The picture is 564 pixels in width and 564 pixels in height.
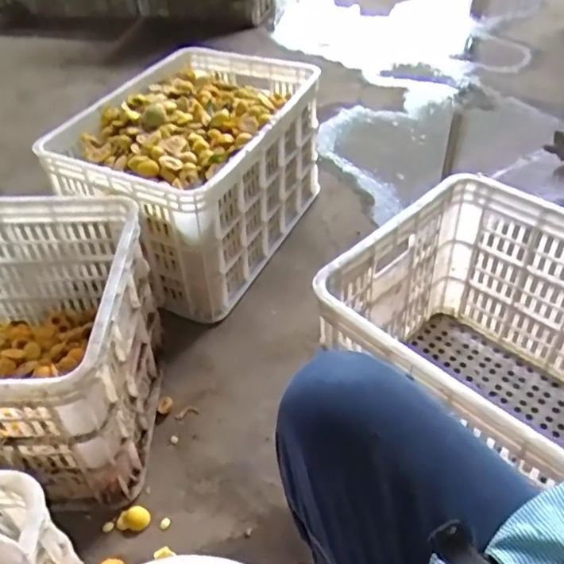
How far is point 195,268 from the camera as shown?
3.153 feet

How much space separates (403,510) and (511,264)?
61.8 cm

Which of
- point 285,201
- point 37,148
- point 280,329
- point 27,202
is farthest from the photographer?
point 285,201

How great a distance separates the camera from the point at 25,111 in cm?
204.2

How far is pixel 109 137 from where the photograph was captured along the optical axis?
102.5cm

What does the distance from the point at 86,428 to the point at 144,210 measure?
1.232 feet

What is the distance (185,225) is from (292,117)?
298 millimetres

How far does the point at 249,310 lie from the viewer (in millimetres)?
1089

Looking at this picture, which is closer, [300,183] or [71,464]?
[71,464]

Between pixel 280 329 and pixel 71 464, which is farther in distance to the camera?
pixel 280 329

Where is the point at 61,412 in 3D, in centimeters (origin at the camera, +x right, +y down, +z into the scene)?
(-25.1, 14.9, 63.6)

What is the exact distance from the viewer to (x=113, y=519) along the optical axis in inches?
30.15

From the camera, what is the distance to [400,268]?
2.741 feet

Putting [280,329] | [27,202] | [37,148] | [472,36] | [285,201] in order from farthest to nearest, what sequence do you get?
[472,36]
[285,201]
[280,329]
[37,148]
[27,202]

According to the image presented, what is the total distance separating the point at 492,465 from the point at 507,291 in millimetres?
583

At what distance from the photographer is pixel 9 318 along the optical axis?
97.2 cm

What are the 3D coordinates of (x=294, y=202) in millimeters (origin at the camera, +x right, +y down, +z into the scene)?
(27, -174, 1218)

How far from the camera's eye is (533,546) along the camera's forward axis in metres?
0.30

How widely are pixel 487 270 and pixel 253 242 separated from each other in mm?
423

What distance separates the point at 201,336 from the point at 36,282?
0.30 metres

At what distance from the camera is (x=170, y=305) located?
3.358ft

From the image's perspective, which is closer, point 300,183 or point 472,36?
point 300,183

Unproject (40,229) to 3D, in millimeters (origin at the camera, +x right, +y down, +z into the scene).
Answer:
(-368, -79, 850)
